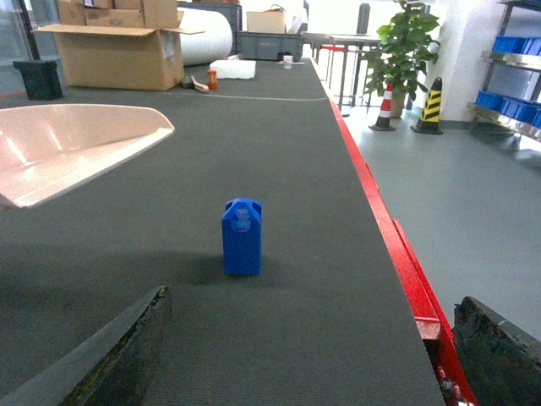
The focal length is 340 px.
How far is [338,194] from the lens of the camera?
25.71 inches

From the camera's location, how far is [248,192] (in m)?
0.649

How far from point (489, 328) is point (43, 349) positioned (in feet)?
1.258

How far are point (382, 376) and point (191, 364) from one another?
0.579 feet

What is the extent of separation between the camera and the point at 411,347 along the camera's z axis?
0.337m

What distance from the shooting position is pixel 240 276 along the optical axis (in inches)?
16.65

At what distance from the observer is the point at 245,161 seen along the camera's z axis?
79.7 cm

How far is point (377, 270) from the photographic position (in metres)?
0.445

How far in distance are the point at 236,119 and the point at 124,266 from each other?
2.506 ft

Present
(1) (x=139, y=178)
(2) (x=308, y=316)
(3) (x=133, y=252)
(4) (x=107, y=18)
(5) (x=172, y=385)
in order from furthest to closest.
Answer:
(4) (x=107, y=18)
(1) (x=139, y=178)
(3) (x=133, y=252)
(2) (x=308, y=316)
(5) (x=172, y=385)

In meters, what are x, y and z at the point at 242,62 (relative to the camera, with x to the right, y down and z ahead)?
(-0.202, -0.869, 1.982)

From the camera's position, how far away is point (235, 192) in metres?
0.647

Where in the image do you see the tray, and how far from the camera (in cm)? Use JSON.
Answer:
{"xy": [68, 148], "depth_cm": 41.2}

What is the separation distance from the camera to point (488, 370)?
0.269 feet

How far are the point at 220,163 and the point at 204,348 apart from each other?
0.515 metres

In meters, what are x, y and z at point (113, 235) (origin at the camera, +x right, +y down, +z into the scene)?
(-0.242, 0.039, 0.499)

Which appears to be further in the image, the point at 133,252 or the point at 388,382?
the point at 133,252

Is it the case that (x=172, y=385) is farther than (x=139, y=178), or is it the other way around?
(x=139, y=178)
